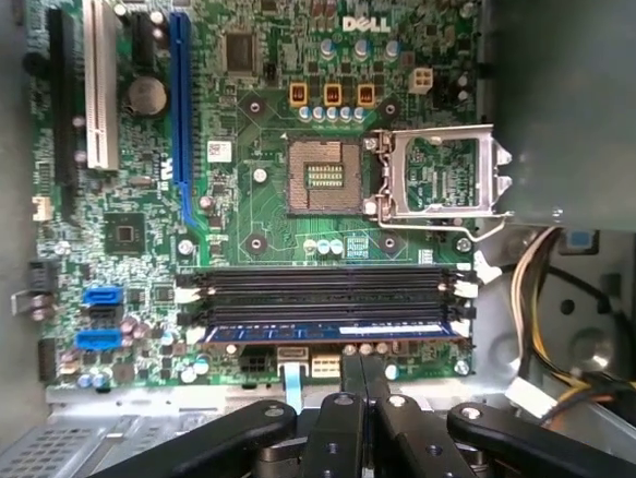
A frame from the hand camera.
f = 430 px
I want to know how far point (x=130, y=56) is from the ram at (x=331, y=331). (Unit: mm)
My estimate is 182 mm.
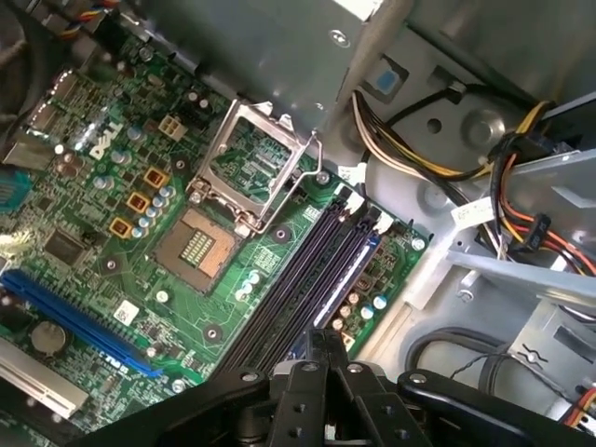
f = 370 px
I want to know how far the ram at (x=300, y=294) is from point (x=182, y=346). (Unit: mm)
My estimate is 81 mm.
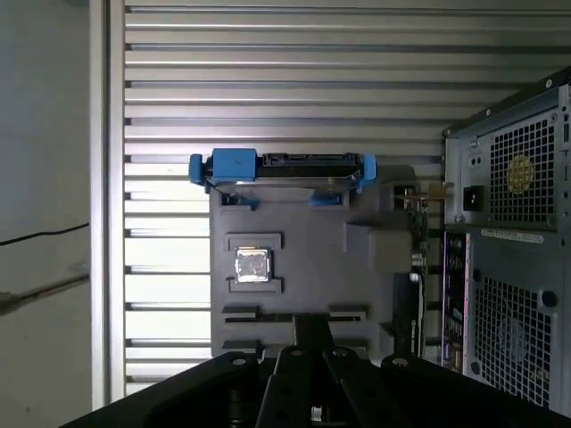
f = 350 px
I want to know how far the ram at (x=278, y=317) is from point (x=445, y=387). (Unit: mm)
My estimate is 279 mm.
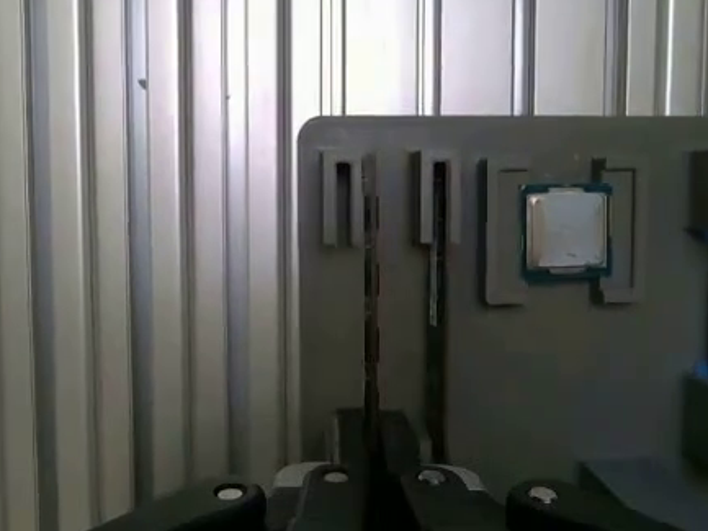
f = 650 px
I want to know how far point (x=72, y=352) is from point (x=553, y=227). (Unit: mm)
My estimate is 198 mm.
